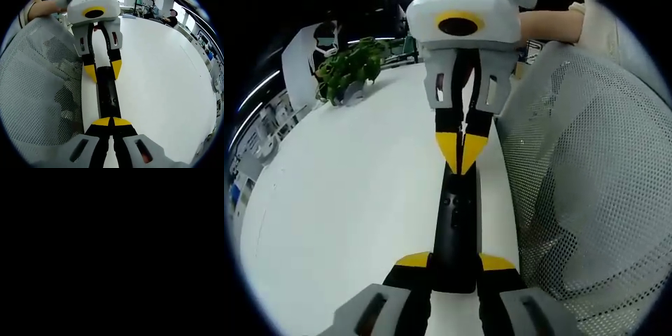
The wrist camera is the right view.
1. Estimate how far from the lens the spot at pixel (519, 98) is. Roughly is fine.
~22 cm
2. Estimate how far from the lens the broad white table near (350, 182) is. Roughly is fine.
~18 cm
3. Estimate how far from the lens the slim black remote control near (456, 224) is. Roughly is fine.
~13 cm
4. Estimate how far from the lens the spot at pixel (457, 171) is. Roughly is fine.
~16 cm
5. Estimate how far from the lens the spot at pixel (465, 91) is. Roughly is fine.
~40 cm
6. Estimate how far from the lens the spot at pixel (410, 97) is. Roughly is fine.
~38 cm
